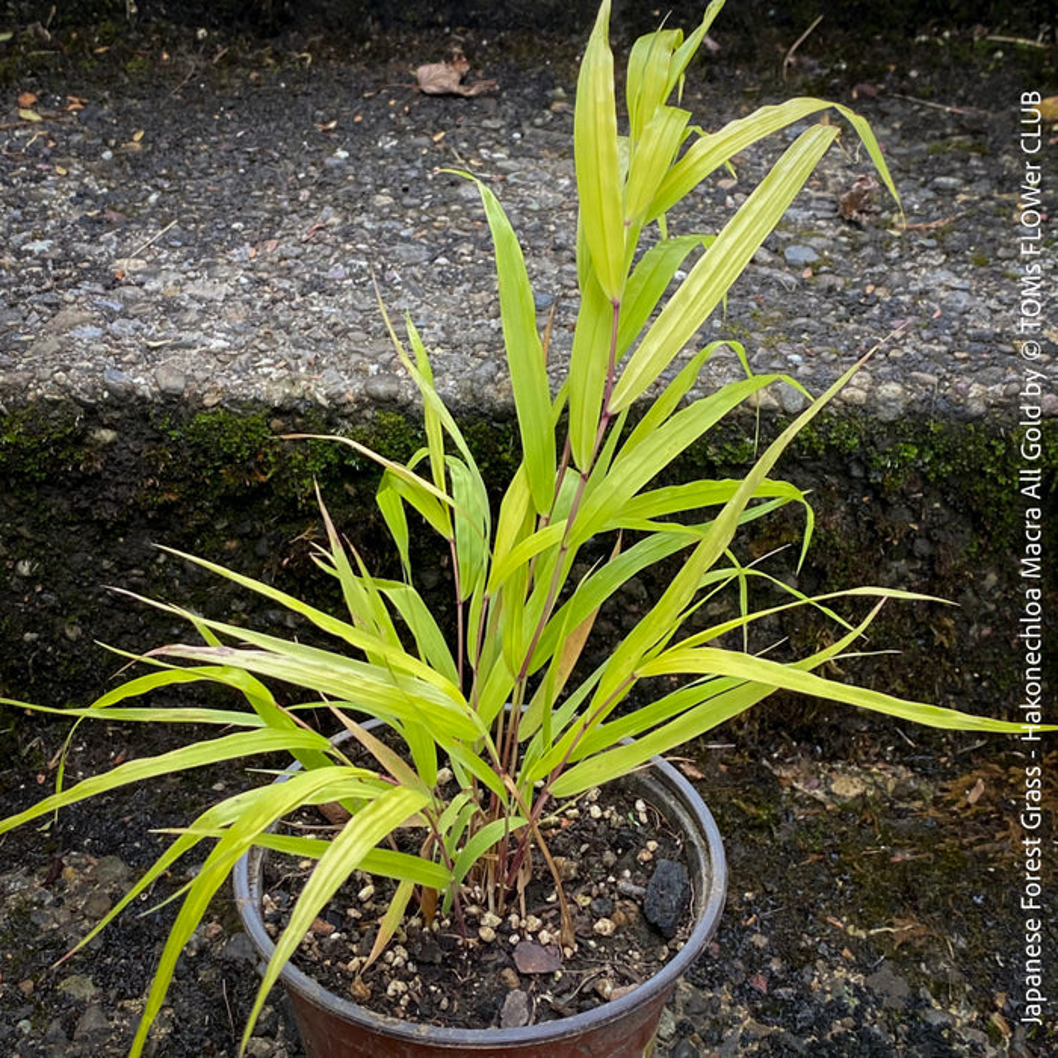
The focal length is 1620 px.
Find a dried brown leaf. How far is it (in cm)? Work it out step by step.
Location: (449, 77)
Opposite edges: (416, 74), (494, 83)
Size in pixels = √((494 - 416)² + (83 - 74)²) = 79 px
Real size ≈ 3.5 cm
Distance from the camera = focal length × real size / size in pixels = 1620 × 3.5 / 79 = 71.8 cm
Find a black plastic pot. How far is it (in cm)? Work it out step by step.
Location: (543, 1037)
Opposite edges: (303, 1028), (720, 910)
Size in pixels = √((720 - 303)² + (1028 - 910)²) = 433 px
Real size ≈ 11.4 cm
Distance from the camera = focal length × real size / size in pixels = 1620 × 11.4 / 433 = 42.7 cm
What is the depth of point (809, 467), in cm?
55.9
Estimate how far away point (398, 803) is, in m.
0.374
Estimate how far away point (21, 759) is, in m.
0.587
